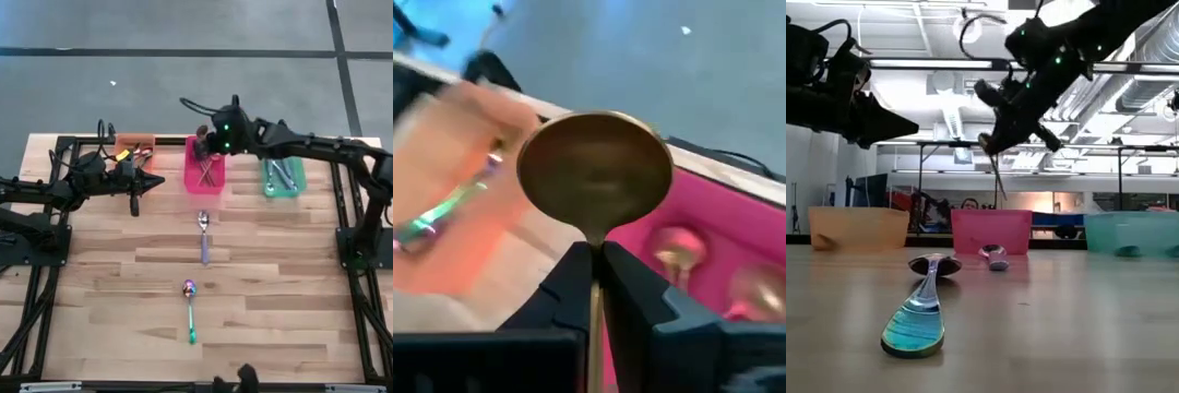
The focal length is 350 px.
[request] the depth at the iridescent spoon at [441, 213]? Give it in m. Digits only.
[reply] 0.343
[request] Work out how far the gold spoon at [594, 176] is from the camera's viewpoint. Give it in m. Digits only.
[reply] 0.103
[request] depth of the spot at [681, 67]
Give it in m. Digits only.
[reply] 1.449
